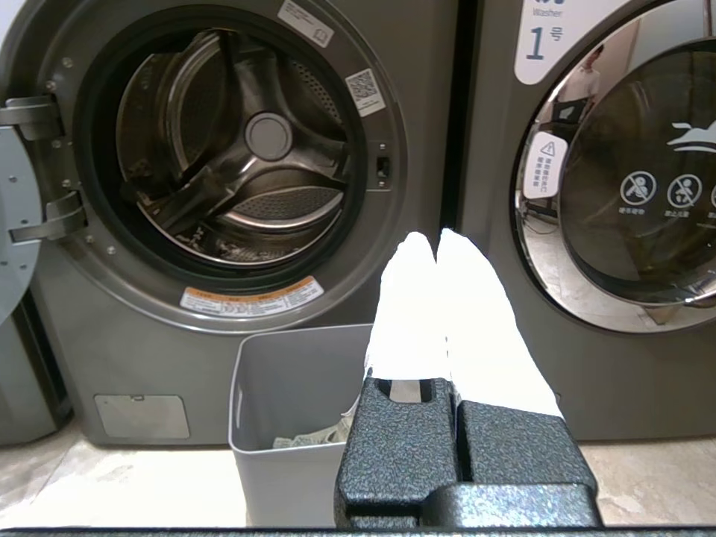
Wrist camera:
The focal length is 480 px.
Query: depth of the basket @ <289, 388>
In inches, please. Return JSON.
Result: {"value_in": 34.6}
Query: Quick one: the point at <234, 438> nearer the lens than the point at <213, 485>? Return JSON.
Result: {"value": true}
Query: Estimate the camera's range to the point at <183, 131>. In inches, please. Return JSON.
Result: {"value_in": 47.9}
